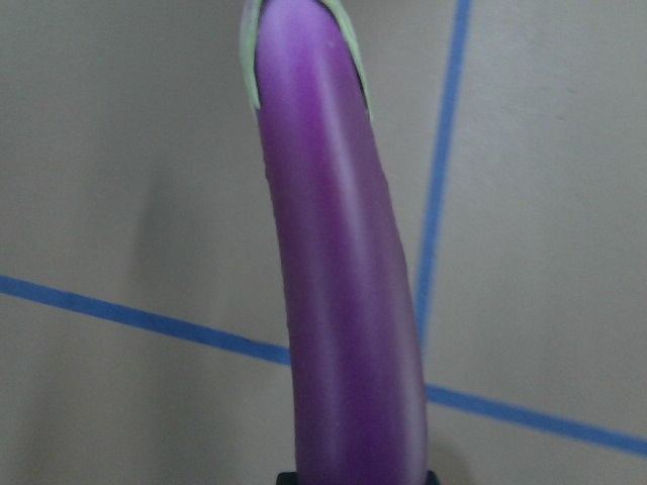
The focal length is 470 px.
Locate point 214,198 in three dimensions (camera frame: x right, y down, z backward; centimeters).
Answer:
(-6.6, -2.8, -28.7)

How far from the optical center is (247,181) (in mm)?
289

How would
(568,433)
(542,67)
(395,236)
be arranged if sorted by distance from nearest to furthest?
(395,236), (568,433), (542,67)

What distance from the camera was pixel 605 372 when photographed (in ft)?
0.920

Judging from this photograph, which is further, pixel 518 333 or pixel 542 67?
pixel 542 67

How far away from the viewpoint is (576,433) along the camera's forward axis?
276mm

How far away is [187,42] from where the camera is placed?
30.0 cm

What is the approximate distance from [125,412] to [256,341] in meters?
0.085

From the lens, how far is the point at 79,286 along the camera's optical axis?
0.916 feet

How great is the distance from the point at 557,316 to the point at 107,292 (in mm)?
270

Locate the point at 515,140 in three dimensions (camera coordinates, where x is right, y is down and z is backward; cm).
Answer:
(12.1, -6.6, -29.7)

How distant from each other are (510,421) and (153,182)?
257 millimetres

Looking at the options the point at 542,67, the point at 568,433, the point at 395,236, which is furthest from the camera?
the point at 542,67

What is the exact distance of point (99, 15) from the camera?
300mm

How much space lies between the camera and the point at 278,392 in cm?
27.3

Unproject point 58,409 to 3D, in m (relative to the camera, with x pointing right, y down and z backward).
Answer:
(-0.153, 0.096, -0.270)

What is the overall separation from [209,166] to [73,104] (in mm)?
95

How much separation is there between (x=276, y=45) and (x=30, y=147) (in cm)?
24.2

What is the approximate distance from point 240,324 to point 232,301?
1.5 centimetres

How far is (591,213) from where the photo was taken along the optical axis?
0.292 m

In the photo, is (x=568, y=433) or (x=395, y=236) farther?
(x=568, y=433)

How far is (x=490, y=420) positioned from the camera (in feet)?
0.902
